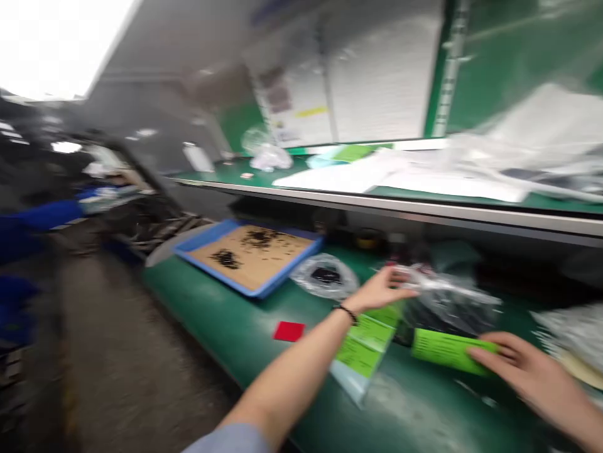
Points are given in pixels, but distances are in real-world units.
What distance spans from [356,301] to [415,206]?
245 millimetres

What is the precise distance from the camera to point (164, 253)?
4.201 feet

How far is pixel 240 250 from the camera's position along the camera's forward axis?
2.750ft

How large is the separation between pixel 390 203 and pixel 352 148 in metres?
0.308

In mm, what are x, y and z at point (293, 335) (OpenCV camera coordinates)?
(-19, 353, 487)

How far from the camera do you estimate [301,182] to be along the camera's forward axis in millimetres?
421

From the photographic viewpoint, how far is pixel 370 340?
43.5cm

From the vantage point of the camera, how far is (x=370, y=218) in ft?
2.450

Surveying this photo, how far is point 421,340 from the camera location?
0.294 metres

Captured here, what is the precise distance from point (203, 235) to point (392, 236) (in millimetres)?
823

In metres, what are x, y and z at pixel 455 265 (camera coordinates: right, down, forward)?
(0.412, 0.137, 0.519)

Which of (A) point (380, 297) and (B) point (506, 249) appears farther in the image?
(B) point (506, 249)

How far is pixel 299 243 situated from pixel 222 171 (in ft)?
1.726

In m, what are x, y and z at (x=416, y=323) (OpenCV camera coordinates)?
(0.250, 0.280, 0.425)

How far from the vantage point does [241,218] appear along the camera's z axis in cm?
96.2

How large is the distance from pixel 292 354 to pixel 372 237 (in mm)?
545

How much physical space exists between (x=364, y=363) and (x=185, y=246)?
844mm

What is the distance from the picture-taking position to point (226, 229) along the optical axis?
1.006 meters

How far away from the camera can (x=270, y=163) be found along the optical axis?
56.5 centimetres
